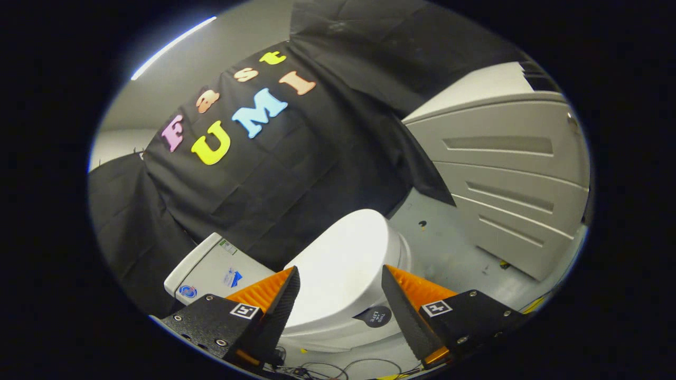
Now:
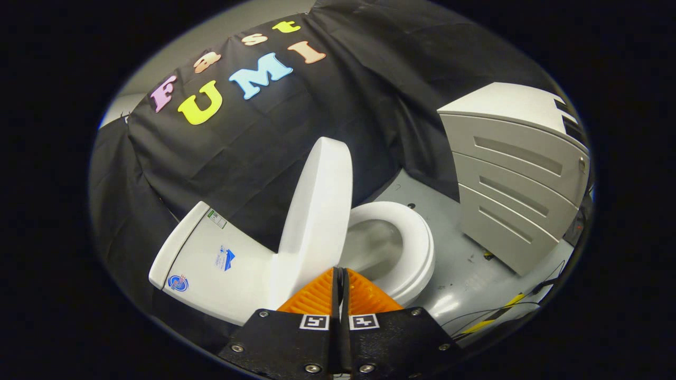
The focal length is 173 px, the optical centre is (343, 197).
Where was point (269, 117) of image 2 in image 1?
[274, 154]
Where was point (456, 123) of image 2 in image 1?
[423, 130]
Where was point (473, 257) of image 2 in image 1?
[488, 269]
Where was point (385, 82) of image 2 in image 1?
[375, 102]
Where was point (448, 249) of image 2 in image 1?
[462, 264]
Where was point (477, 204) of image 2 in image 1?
[476, 213]
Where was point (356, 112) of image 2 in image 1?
[356, 138]
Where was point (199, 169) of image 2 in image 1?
[218, 205]
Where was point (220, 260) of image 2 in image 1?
[228, 279]
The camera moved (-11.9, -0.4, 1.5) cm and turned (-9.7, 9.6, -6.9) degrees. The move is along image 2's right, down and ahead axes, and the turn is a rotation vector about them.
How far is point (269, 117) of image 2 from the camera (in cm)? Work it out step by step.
Same point in image 1: (274, 154)
Lens distortion: too large to triangulate
Depth ≈ 88.7 cm
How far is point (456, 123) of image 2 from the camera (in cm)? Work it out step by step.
Same point in image 1: (423, 130)
Lens distortion: too large to triangulate
Depth ≈ 29.4 cm
